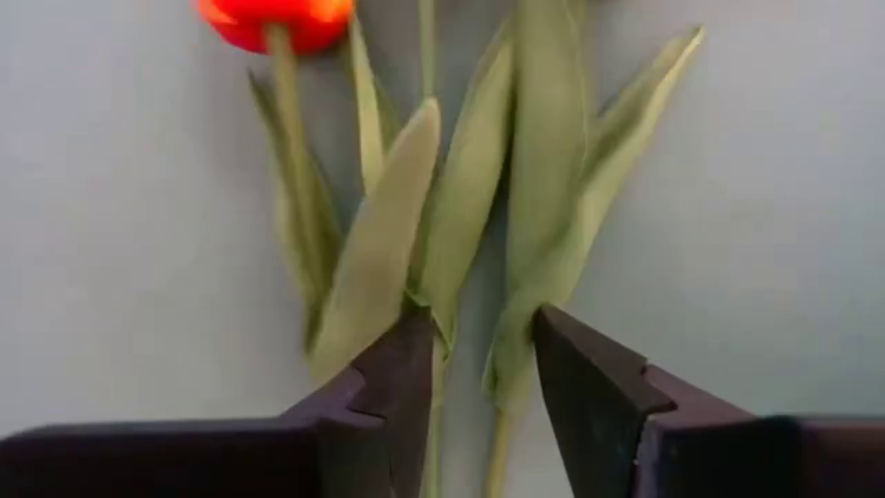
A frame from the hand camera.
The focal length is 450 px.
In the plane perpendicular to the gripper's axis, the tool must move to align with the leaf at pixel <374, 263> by twenty-seven millimetres left and nineteen millimetres up.
